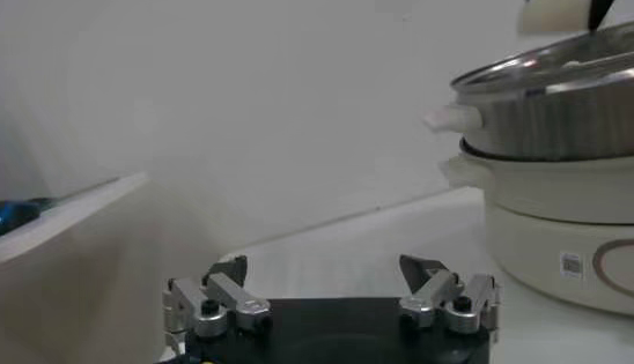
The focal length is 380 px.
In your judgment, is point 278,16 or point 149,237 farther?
point 149,237

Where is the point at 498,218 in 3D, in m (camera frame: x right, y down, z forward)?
(0.188, 0.038, 0.404)

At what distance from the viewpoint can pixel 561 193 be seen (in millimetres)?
319

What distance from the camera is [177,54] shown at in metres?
0.692

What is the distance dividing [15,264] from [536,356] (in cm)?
97.2

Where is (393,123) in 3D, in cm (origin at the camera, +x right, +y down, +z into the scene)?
(14.2, -11.0, 71.4)

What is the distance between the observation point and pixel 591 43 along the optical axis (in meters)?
0.484

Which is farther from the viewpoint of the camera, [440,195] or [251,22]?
[440,195]

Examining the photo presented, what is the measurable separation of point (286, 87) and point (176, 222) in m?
0.355

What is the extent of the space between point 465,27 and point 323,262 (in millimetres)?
472

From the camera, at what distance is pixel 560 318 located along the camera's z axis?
350 millimetres

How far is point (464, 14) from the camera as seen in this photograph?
66.2 centimetres

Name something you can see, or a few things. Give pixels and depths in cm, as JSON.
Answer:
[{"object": "steamer", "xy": [579, 96], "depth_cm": 28.3}, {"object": "desk", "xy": [371, 252], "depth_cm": 58.6}]

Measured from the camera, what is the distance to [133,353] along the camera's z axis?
85.6 centimetres

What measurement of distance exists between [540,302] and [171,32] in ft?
2.267

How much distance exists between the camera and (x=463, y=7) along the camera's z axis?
0.659 m

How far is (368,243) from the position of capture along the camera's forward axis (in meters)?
0.622

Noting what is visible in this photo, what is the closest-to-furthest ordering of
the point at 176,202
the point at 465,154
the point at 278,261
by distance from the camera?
the point at 465,154 < the point at 278,261 < the point at 176,202
